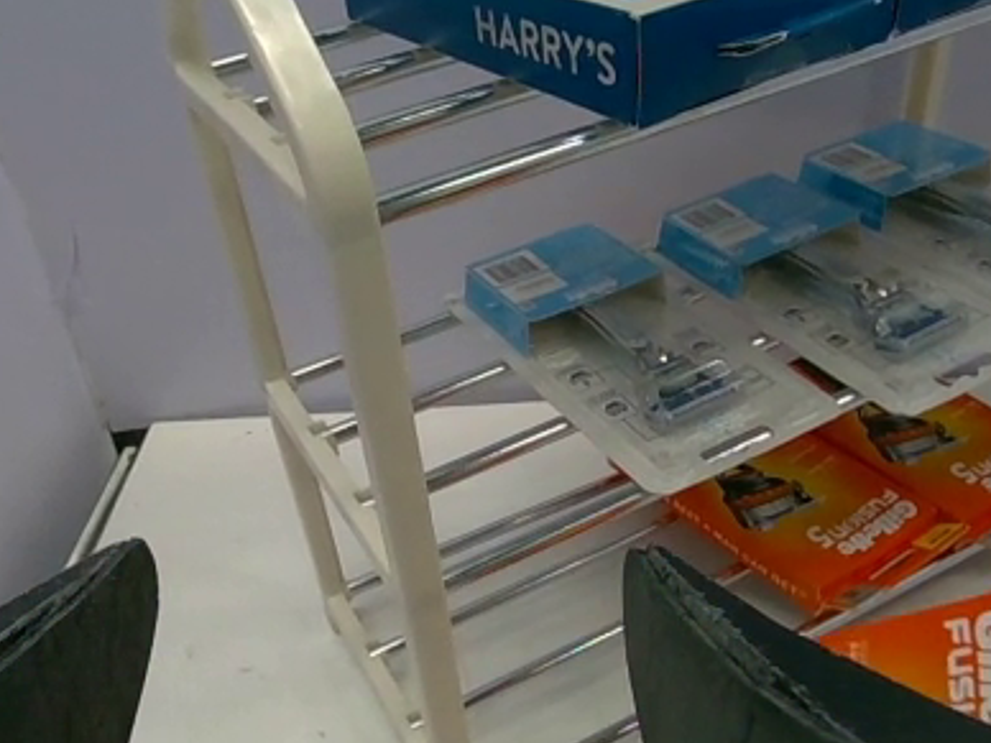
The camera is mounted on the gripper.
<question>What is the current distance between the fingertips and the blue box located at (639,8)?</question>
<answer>20.8 cm</answer>
